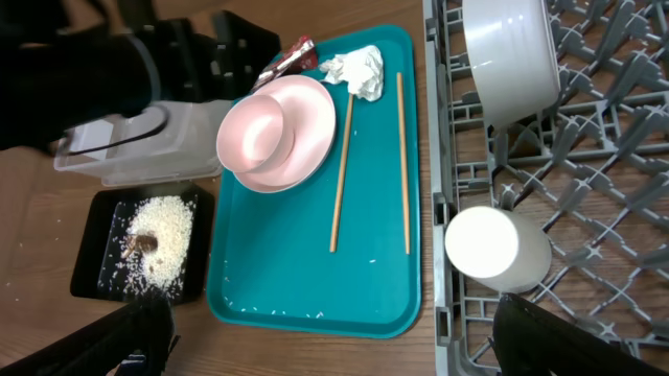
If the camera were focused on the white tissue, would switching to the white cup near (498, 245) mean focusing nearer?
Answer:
yes
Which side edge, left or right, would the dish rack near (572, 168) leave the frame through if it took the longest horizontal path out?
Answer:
left
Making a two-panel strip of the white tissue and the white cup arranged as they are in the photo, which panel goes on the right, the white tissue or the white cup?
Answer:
the white cup
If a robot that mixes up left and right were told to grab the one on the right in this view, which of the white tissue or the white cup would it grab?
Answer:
the white tissue
